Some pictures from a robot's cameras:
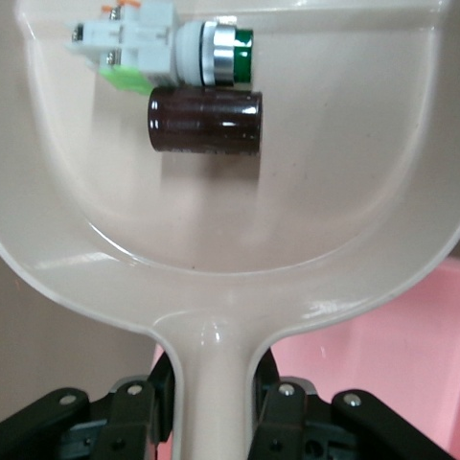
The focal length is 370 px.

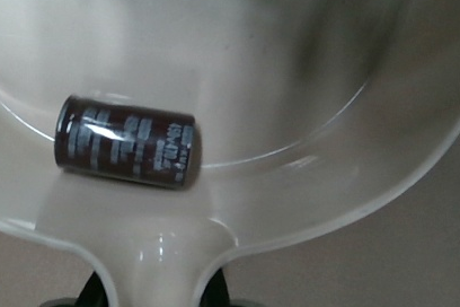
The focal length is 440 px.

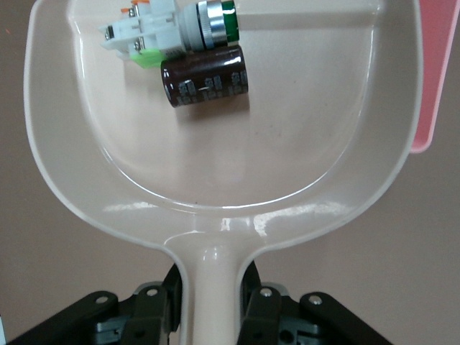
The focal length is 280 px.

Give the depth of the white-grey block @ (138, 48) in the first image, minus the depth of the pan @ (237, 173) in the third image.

-0.030 m.

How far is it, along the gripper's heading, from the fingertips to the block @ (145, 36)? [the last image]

0.025 m.

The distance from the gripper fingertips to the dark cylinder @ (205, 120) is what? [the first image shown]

0.120 m.

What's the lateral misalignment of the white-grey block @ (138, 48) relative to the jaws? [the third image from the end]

0.039 m left.

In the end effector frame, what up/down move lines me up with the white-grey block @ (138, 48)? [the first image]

0.149 m up.

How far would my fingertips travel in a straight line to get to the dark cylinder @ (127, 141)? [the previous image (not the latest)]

0.061 m.

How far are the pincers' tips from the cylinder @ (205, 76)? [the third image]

0.127 m.

